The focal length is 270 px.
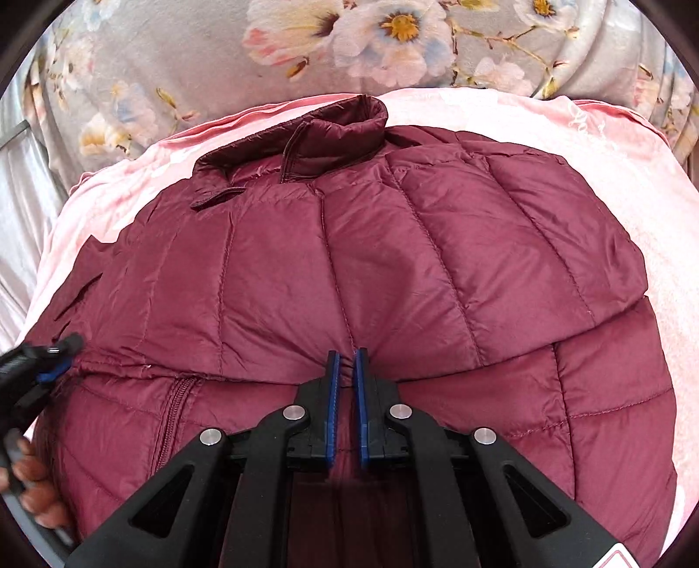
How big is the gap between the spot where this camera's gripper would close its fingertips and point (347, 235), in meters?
0.073

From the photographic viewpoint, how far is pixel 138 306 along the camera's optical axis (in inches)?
5.75

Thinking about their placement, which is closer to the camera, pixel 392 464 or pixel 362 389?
pixel 392 464

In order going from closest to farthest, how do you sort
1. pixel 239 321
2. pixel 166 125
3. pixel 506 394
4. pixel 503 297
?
pixel 506 394, pixel 503 297, pixel 239 321, pixel 166 125

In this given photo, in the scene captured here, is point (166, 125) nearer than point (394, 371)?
No

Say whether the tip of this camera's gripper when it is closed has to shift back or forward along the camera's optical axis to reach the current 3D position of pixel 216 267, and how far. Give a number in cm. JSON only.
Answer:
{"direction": "forward", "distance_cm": 2.5}

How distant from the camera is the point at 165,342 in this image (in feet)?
0.412

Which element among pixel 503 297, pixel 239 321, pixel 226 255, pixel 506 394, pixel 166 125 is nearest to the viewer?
pixel 506 394

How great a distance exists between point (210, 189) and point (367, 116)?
17.6 centimetres

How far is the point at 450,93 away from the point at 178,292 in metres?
0.499

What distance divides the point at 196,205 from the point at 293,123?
13.1 centimetres

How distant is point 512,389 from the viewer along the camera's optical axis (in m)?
0.084

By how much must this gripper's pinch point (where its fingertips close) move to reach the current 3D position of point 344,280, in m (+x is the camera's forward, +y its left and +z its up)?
(0.005, 0.005, 0.043)

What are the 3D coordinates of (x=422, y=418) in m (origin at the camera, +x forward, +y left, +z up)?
(0.072, -0.021, -0.037)

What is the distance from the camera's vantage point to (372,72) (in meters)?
0.362

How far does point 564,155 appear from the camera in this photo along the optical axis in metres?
0.217

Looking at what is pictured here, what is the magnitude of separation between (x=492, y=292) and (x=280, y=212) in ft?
0.485

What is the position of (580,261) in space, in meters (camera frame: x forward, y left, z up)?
(0.104, -0.120, 0.017)

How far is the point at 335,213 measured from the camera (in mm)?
171

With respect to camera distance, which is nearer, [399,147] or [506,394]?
[506,394]

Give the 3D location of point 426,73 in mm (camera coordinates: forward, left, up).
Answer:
(363, -139, 408)

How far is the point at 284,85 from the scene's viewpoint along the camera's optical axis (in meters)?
0.373

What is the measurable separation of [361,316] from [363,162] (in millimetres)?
160

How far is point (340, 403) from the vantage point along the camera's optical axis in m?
0.096

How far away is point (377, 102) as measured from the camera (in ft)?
0.703

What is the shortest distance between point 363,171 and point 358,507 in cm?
21.1

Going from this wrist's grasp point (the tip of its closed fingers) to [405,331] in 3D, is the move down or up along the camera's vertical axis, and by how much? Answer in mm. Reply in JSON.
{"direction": "up", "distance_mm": 21}
